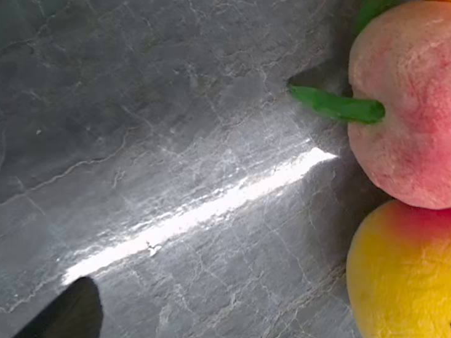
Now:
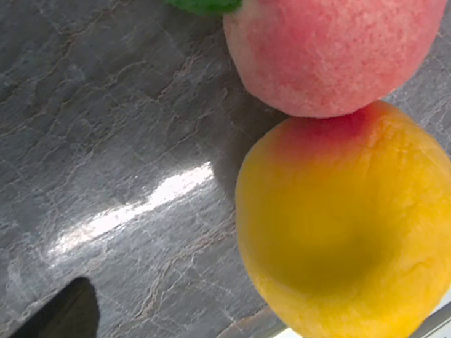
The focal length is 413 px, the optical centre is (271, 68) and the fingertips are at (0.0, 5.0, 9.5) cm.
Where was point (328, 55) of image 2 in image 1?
out of view
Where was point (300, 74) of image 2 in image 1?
[438, 182]
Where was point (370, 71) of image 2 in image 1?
out of view
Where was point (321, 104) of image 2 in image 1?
[443, 201]
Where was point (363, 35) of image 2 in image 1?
out of view
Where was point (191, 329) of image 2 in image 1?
out of view
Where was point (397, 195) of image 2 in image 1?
out of view
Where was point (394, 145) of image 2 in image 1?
out of view
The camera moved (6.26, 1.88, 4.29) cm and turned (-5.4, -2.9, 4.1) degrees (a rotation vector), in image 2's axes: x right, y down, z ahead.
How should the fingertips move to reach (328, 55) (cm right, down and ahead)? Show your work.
Same point in image 1: out of view, so can't triangulate
Depth ≈ 10.3 cm
Right of the camera = (x - centre x) · depth / focal length = (328 - 271) · 10.3 / 413 = 1.4 cm
Down from the camera = (y - centre y) · depth / focal length = (55 - 68) · 10.3 / 413 = -0.3 cm
Offset = (right, down, depth) - fingertips = (1.4, -0.3, 10.3) - (0.0, 5.0, 9.5) = (1.4, -5.3, 0.8) cm
Between the fingers? no
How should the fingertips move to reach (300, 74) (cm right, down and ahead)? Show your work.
Same point in image 1: (438, 182)
Lens distortion: small
With the camera's turn undone = (438, 182) rotated by (5.4, 2.9, -4.1) degrees = (466, 130)
Disparity in x = 466 - 300 = 166 px
Pixels from centre = 466 - 271 = 195 px
Depth = (focal length · move right - pixels from centre · move ahead) / disparity = (413 · 6.26 - 195 · 4.29) / 166 = (2585.38 - 836.55) / 166 = 1748.83 / 166 = 10.5 cm
Right of the camera = (x - centre x) · depth / focal length = (300 - 271) · 10.5 / 413 = 0.7 cm
Down from the camera = (y - centre y) · depth / focal length = (74 - 68) · 10.5 / 413 = 0.2 cm
Offset = (right, down, depth) - fingertips = (0.7, 0.2, 10.5) - (0.0, 5.0, 9.5) = (0.7, -4.8, 1.0) cm
Between the fingers? no
